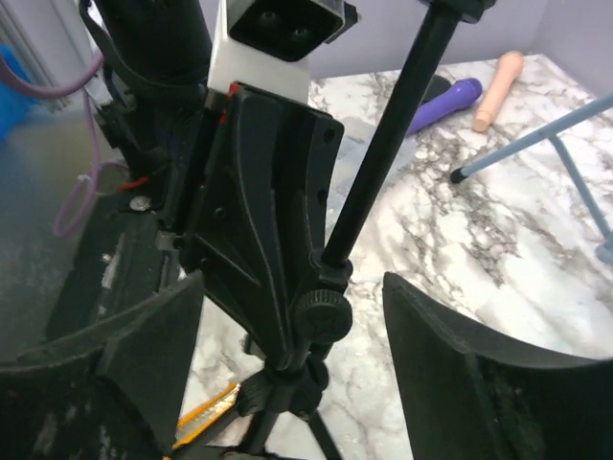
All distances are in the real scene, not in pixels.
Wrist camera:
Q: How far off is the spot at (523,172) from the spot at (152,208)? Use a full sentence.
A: Going straight from the spot at (152,208) to the spot at (523,172) covers 549 millimetres.
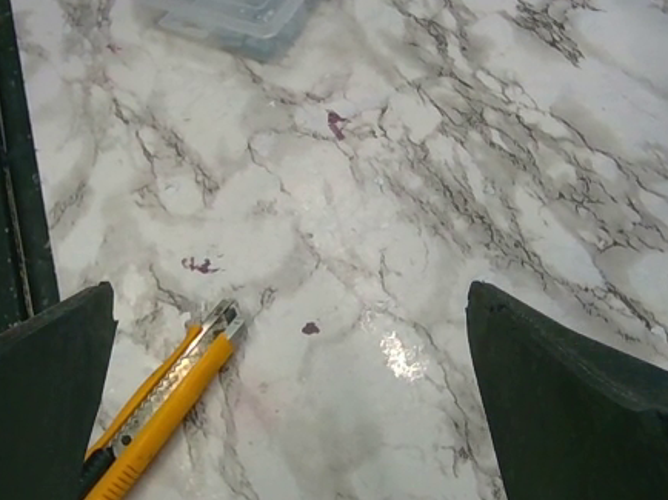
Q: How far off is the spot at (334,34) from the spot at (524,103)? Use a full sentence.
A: Going straight from the spot at (524,103) to the spot at (334,34) covers 150 millimetres.
